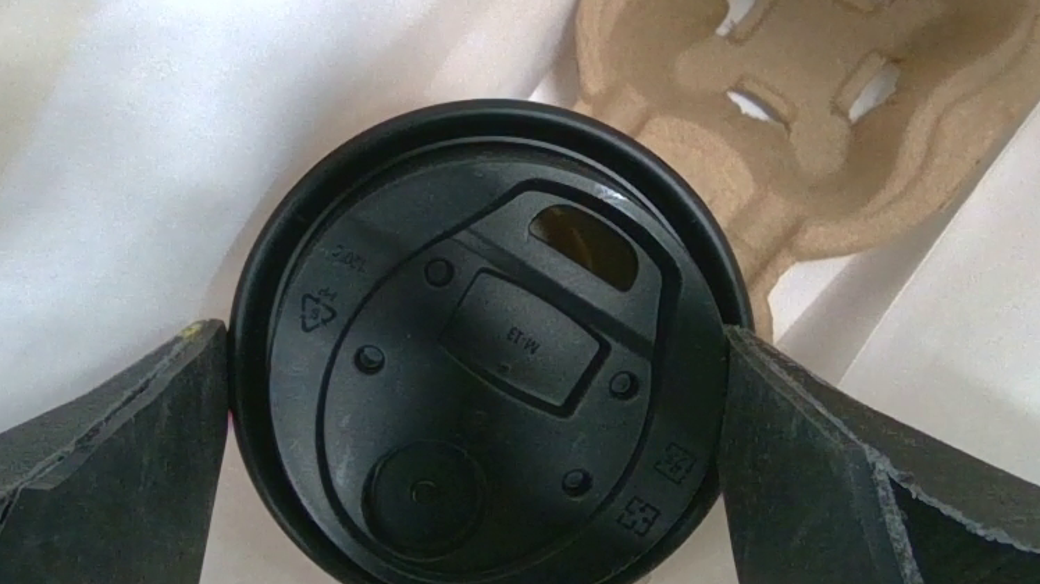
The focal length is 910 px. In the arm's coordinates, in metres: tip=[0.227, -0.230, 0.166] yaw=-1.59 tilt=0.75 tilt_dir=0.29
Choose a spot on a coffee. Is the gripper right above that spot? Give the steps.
Coffee: pixel (481, 353)
Where the gripper would land: (475, 351)
Error right in the picture ≈ 0.003 m
Error up in the picture ≈ 0.002 m
Picture right, in the arm's axes = (cos(yaw), sin(yaw)) = (cos(-1.59), sin(-1.59)) = (-0.019, -1.000)
Picture up, in the arm's axes = (-sin(yaw), cos(yaw)) = (1.000, -0.019)
Move = error right · picture right + error up · picture up = 0.003 · (-0.019, -1.000) + 0.002 · (1.000, -0.019) = (0.002, -0.003) m
Goal = tip + move = (0.227, -0.230) + (0.002, -0.003) = (0.229, -0.233) m
Distance to move = √(0.002² + (-0.003)²) = 0.004 m
Lined up (within 0.02 m)? 0.004 < 0.02, so yes
